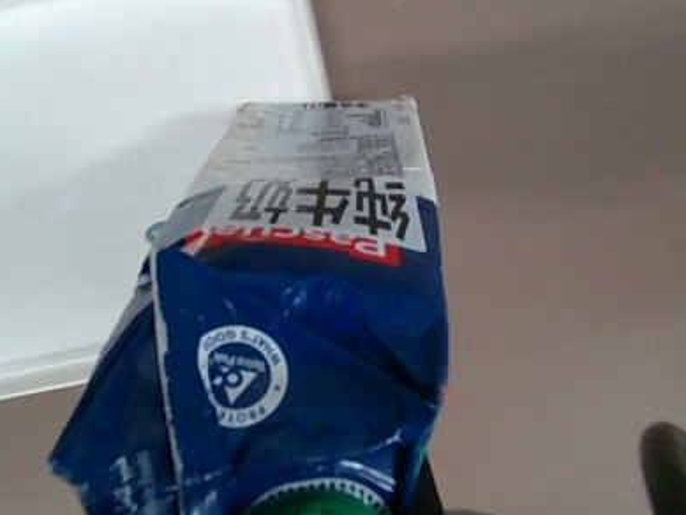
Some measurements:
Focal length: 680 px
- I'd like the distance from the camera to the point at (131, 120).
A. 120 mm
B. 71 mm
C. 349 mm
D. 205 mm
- C
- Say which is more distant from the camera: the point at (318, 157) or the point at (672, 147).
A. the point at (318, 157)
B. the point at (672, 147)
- B
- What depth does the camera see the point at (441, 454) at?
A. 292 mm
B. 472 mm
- B
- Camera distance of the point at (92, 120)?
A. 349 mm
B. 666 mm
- A
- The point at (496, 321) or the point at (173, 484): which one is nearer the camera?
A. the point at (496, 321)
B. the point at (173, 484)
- B
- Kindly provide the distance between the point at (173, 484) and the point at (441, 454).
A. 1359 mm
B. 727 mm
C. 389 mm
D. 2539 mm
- C
